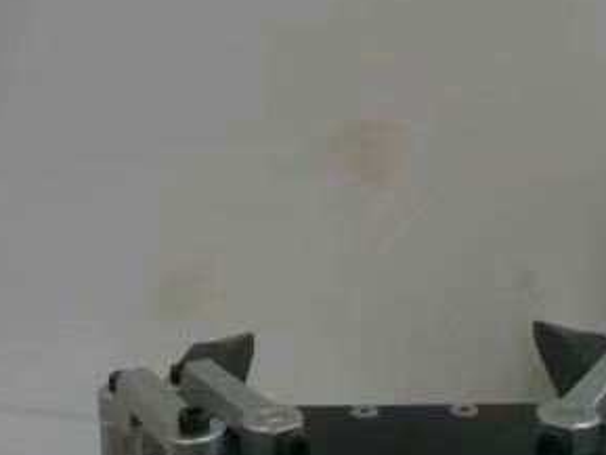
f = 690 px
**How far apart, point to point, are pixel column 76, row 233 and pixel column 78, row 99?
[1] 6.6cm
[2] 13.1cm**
[2]

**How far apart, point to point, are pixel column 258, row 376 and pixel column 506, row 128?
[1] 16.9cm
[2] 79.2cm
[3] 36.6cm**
[3]

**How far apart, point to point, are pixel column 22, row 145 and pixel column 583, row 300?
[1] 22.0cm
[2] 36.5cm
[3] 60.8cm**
[3]

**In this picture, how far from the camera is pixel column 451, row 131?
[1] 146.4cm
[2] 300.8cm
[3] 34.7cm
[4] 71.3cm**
[4]

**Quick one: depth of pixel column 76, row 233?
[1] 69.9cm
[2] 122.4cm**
[1]

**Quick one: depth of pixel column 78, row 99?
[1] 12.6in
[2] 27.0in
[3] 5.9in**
[2]

